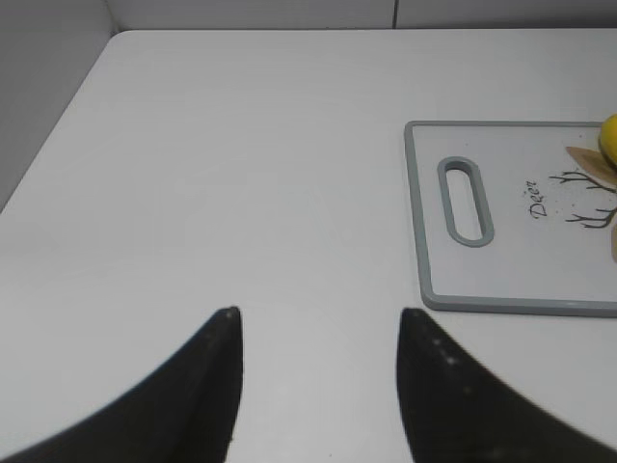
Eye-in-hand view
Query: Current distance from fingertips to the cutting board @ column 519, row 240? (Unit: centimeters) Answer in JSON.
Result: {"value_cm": 34}
